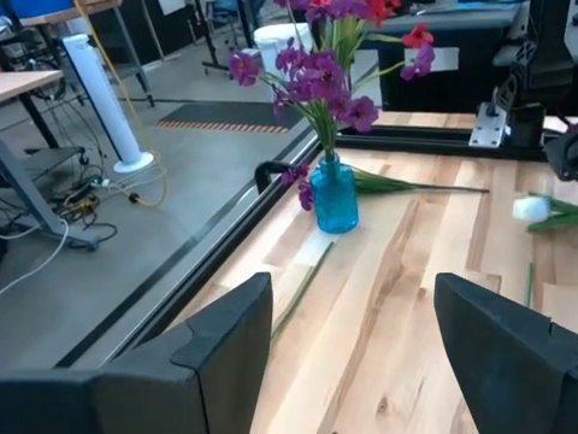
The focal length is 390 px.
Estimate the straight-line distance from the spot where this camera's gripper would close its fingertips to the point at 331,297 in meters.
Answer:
0.373

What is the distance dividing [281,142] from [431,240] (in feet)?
7.950

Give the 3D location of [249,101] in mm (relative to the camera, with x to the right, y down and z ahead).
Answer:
(-355, -1065, 3662)

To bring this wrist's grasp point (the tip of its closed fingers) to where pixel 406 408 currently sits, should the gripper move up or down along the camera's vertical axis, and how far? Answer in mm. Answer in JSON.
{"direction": "down", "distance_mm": 154}

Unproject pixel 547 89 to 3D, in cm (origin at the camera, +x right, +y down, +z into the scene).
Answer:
(37.9, -18.7, 54.2)

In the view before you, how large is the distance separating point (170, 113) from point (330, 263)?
3664 millimetres

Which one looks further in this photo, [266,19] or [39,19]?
[266,19]

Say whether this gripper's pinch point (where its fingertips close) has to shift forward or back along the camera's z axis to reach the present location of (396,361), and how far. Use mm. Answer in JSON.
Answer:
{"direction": "forward", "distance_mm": 276}

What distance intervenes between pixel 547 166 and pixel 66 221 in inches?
104.66

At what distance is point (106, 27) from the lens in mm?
3799

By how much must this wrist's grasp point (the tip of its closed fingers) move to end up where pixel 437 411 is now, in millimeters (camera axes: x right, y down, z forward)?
(114, 154, 227)

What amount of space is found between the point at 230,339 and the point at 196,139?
3297mm

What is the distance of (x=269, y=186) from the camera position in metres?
0.683

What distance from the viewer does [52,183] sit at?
9.904 feet

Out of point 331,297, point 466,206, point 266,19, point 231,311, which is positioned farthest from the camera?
point 266,19

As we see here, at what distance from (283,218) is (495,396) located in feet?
1.818

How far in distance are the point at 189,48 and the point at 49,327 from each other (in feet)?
15.868

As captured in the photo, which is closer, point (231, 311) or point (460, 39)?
point (231, 311)

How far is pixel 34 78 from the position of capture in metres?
1.932

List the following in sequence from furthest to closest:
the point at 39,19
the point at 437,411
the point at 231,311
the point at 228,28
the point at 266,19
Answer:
the point at 228,28, the point at 266,19, the point at 39,19, the point at 437,411, the point at 231,311

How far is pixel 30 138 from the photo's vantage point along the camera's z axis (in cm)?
370.4

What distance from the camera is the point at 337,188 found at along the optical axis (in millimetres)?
536

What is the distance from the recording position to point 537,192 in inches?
21.52

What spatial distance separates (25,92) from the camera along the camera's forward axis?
188.1 cm

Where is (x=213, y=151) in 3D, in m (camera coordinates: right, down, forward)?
(-0.554, -0.488, 2.964)

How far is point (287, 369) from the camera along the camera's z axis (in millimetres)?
405

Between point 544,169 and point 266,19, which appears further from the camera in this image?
point 266,19
